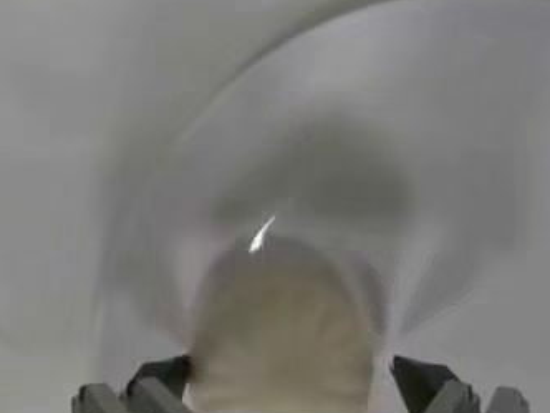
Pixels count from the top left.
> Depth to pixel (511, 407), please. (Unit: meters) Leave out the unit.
0.162
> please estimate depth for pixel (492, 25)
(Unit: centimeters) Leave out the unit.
22.7
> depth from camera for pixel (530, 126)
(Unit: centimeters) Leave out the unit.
24.0
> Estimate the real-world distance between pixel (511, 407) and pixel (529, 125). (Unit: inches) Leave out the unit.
5.1
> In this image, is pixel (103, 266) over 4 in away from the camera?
Yes.
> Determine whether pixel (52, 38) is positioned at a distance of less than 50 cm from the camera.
Yes.
